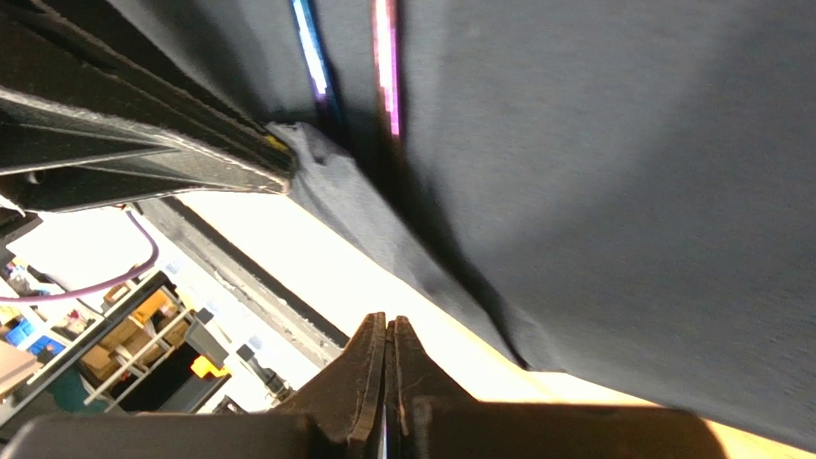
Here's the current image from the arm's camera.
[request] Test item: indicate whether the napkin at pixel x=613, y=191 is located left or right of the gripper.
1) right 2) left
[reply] 1) right
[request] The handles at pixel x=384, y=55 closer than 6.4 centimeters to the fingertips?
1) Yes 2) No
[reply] 2) No
